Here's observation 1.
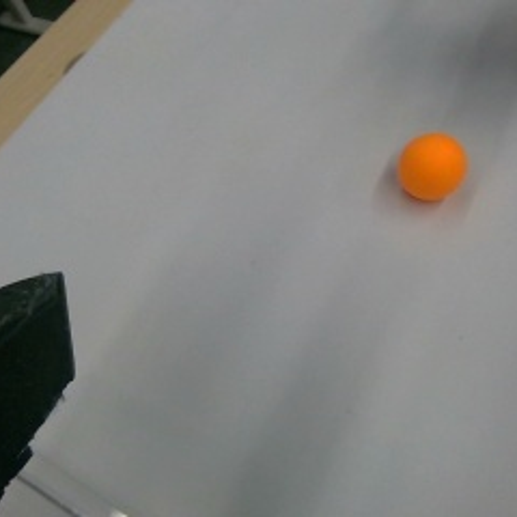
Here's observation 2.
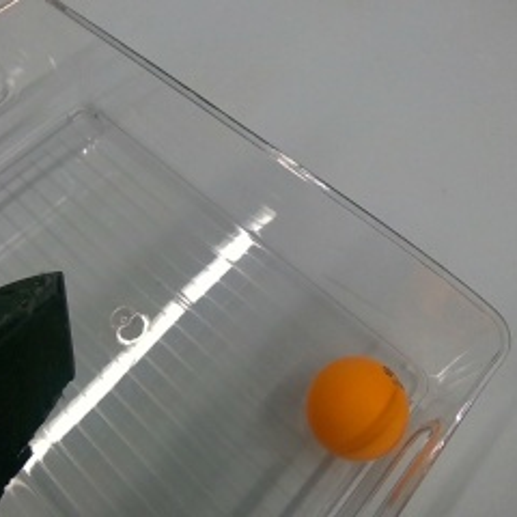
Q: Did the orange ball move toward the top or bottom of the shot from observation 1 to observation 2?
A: bottom
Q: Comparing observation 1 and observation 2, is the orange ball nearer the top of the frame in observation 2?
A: no
